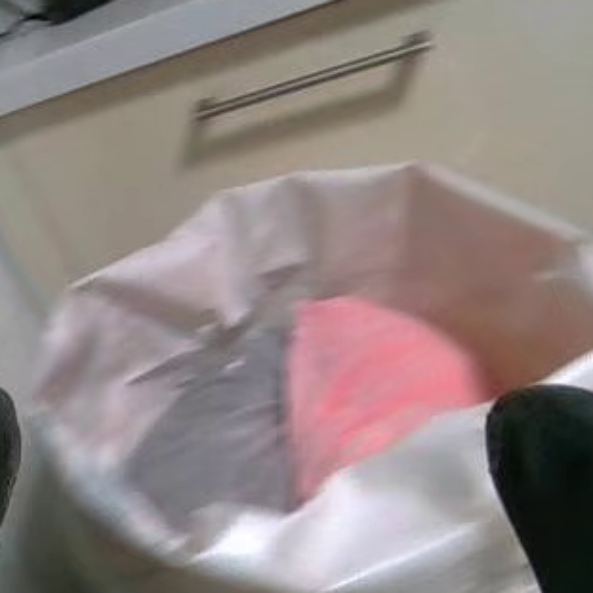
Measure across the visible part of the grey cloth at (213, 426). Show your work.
Physical size ≈ 10.5 cm
Edge pixels: (151, 429), (285, 424)
Size in the image = √((285 - 151)² + (429 - 424)²) = 134 px
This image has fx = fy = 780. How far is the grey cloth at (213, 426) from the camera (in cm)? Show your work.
Depth = focal length × physical size / size in the image = 780 × 10.5 / 134 = 61.1 cm
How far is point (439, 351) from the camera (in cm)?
57.5
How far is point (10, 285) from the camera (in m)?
0.775
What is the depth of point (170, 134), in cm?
66.5
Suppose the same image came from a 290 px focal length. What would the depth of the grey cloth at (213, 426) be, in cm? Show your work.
Depth = focal length × physical size / size in the image = 290 × 10.5 / 134 = 22.7 cm
